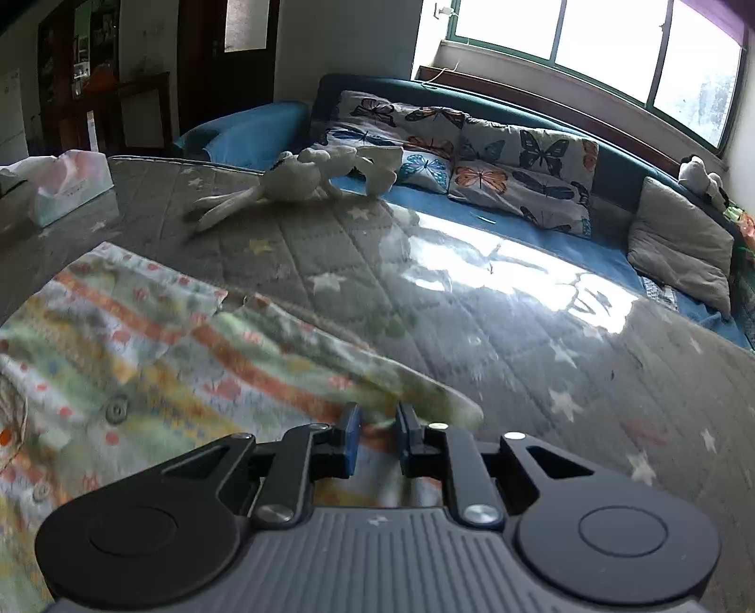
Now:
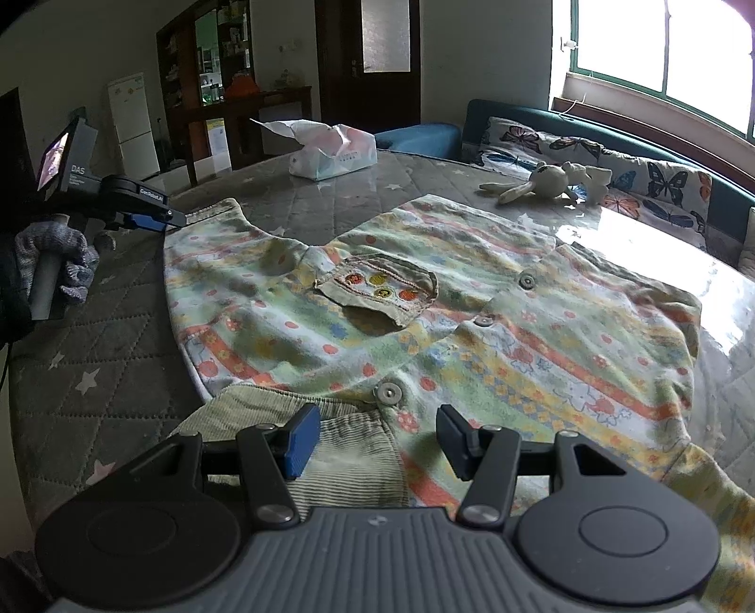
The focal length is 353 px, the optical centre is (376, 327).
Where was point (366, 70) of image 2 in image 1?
[226, 49]
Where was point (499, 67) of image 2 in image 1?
[359, 37]
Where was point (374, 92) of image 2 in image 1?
[232, 71]
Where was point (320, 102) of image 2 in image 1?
[177, 88]
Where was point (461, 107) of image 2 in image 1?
[314, 83]
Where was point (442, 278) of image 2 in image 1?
[32, 410]
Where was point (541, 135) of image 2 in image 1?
[396, 106]
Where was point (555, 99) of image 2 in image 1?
[420, 68]
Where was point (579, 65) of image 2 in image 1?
[457, 33]
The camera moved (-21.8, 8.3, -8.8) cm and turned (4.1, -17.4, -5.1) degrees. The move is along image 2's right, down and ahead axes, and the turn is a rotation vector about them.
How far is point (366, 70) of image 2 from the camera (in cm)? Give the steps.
Match in image 1: (226, 49)
Lens distortion: too large to triangulate
Depth by eye ~ 213.1 cm
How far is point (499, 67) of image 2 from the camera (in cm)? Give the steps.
Match in image 1: (359, 37)
Lens distortion: too large to triangulate
Depth by eye ~ 140.9 cm
